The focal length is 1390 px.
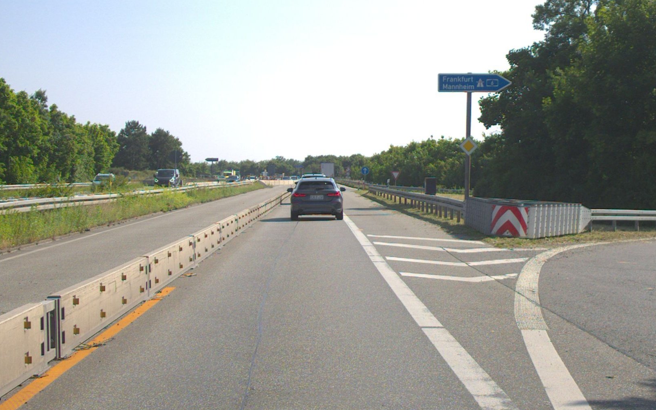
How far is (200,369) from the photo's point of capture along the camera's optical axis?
11090 millimetres

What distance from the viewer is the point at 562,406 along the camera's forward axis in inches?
373

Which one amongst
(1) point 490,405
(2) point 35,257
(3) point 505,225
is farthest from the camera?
(3) point 505,225

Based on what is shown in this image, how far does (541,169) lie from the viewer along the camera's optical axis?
65.9m

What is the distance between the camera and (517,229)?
3227 cm

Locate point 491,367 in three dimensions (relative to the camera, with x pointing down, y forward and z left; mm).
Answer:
(1316, 11300, -1334)

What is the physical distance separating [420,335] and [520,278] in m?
7.99

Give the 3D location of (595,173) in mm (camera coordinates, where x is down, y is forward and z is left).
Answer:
(-1407, 62080, -11958)

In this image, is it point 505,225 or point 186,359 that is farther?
point 505,225

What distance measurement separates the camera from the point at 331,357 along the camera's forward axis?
39.0 ft

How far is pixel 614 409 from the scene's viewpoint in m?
9.38

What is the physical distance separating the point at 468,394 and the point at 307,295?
823 cm

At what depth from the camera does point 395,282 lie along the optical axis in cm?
1999

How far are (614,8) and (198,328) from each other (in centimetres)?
5878

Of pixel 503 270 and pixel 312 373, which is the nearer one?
pixel 312 373

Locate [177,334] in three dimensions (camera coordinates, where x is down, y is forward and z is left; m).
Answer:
(1.28, 13.89, 1.50)

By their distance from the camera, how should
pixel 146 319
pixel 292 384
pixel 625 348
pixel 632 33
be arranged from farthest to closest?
pixel 632 33 → pixel 146 319 → pixel 625 348 → pixel 292 384

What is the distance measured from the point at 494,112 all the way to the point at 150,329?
59.5 metres

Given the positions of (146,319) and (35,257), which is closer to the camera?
(146,319)

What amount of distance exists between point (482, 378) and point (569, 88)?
52.4 meters

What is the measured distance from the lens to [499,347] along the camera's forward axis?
12.7 m

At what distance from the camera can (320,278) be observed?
20.7 m

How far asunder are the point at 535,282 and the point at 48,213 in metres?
17.8
